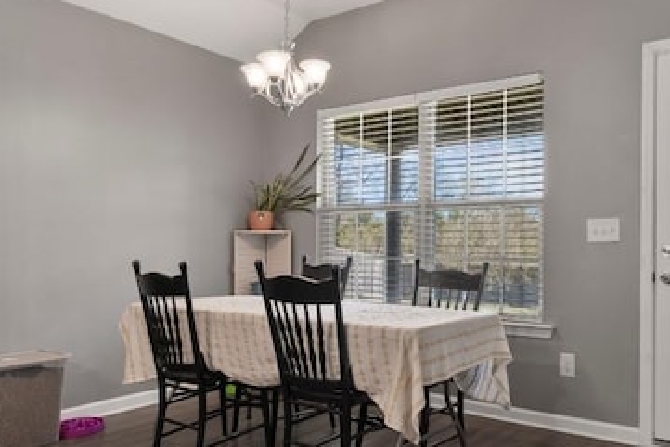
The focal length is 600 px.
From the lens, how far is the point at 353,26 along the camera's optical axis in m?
4.65

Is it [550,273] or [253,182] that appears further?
[253,182]

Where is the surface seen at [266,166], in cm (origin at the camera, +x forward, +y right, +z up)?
(522, -55, 48)

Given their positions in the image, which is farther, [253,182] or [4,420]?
[253,182]

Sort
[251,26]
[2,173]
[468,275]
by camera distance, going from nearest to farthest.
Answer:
[468,275], [2,173], [251,26]

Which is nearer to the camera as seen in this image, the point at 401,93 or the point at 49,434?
the point at 49,434

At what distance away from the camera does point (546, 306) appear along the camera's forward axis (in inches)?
138

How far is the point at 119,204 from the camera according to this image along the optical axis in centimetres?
435

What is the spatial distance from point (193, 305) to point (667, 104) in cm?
275

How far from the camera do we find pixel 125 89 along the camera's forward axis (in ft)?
14.4

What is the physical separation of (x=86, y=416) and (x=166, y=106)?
216 centimetres

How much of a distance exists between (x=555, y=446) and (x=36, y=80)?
12.2ft

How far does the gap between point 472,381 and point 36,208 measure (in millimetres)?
2796

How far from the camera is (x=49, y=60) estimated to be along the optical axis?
4.06m

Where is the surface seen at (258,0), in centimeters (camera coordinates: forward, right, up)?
(463, -53, 164)

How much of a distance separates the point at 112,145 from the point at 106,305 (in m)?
1.06

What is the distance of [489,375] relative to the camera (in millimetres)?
2840

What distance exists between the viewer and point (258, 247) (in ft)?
16.5

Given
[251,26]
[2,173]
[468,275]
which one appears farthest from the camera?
[251,26]

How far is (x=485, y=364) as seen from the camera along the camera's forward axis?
2.84 metres

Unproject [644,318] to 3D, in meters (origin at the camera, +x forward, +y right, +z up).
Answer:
(3.06, 1.68, -0.52)

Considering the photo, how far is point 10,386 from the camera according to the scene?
11.4 feet

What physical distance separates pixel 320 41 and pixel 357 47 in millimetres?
401
